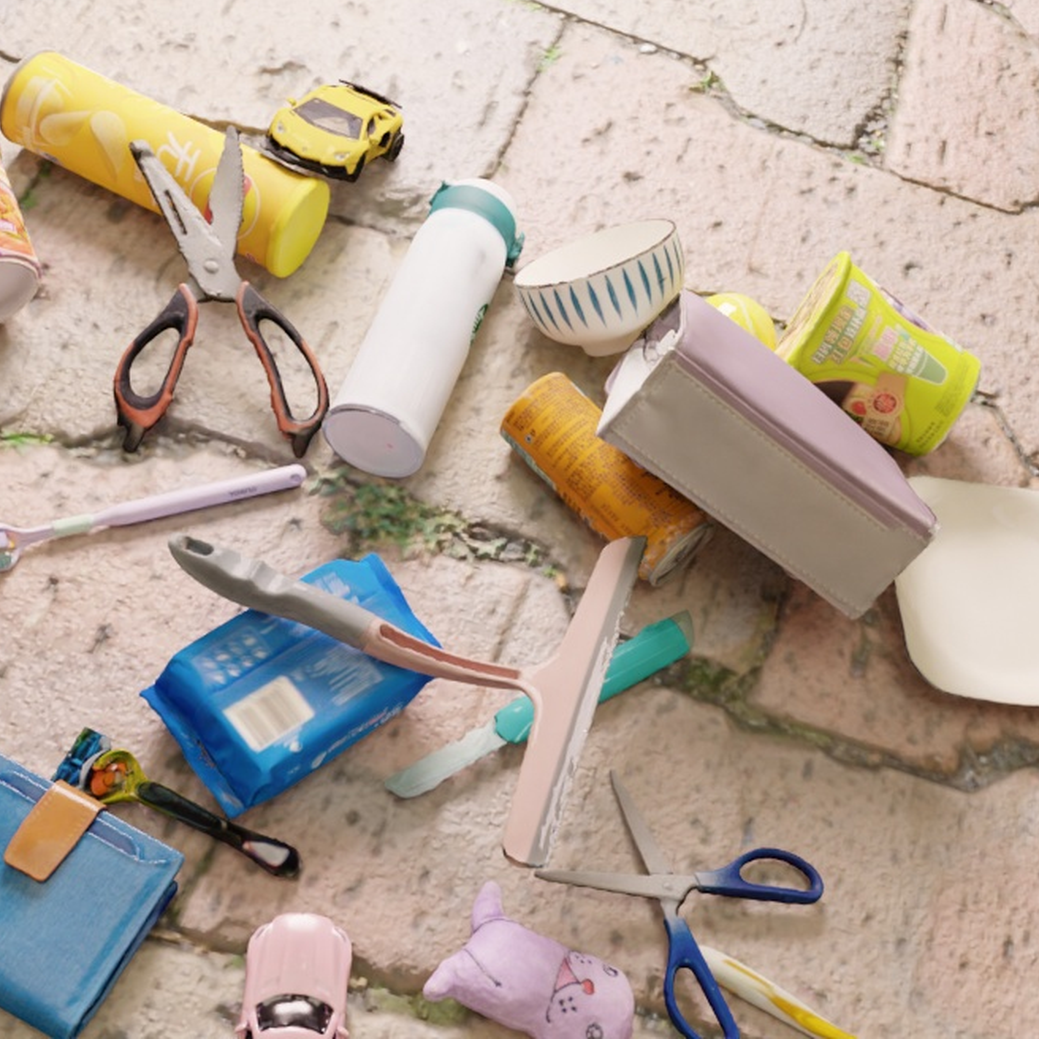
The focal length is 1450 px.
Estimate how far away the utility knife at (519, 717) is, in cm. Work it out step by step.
Edges: (390, 793), (693, 627)
Physical size parallel to the image plane ≈ 20.4 cm
Size in pixels = sqrt((693 - 390)^2 + (793 - 627)^2) = 345 px
Distance = focal length * physical size / size in pixels = 1450 * 20.4 / 345 = 85.7 cm
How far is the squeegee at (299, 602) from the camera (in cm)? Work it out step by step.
Edges: (168, 548), (644, 548)
Physical size parallel to the image plane ≈ 25.9 cm
Size in pixels = 644 - 168 = 476 px
Distance = focal length * physical size / size in pixels = 1450 * 25.9 / 476 = 78.9 cm
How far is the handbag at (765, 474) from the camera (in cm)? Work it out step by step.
Edges: (627, 351), (914, 558)
Physical size parallel to the image plane ≈ 22.0 cm
Size in pixels = sqrt((914 - 627)^2 + (558 - 351)^2) = 354 px
Distance = focal length * physical size / size in pixels = 1450 * 22.0 / 354 = 90.1 cm
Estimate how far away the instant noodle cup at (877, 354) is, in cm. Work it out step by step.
Edges: (805, 295), (958, 419)
Physical size parallel to the image plane ≈ 13.5 cm
Size in pixels = sqrt((958 - 805)^2 + (419 - 295)^2) = 197 px
Distance = focal length * physical size / size in pixels = 1450 * 13.5 / 197 = 99.4 cm
